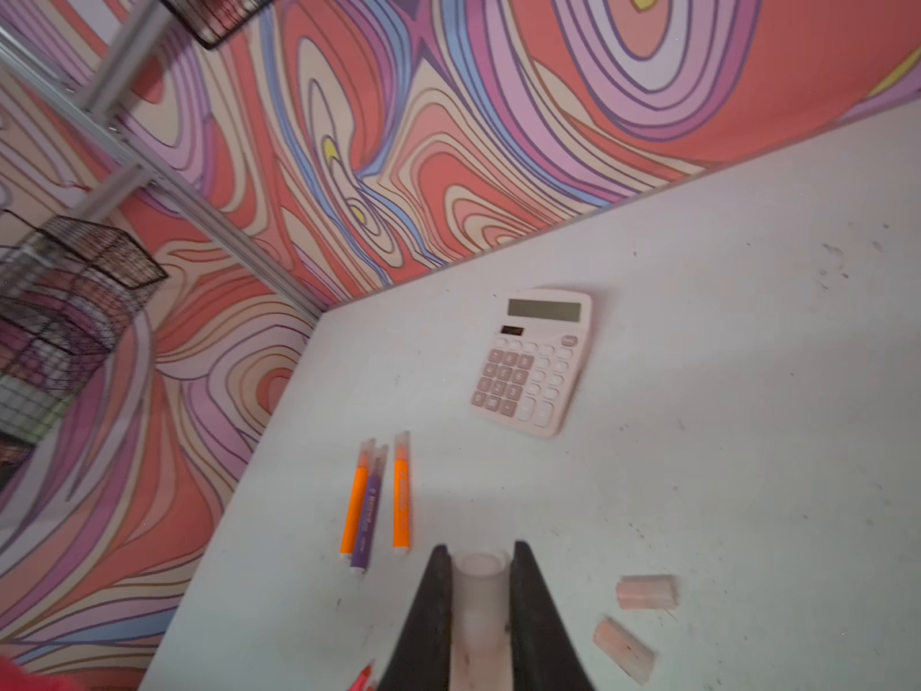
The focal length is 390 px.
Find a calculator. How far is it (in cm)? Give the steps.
Position in the image: (538, 341)
Edge pixels: (510, 426), (557, 290)
Size in the image = sqrt((557 - 510)^2 + (426 - 290)^2) = 144 px
True size ≈ 14.7 cm
Depth = focal length * true size / size in the image = 390 * 14.7 / 144 = 39.8 cm
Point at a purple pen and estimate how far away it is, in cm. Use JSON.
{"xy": [361, 555], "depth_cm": 41.5}
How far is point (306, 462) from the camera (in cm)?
57.8
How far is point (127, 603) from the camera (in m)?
0.558
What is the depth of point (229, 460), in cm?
69.8
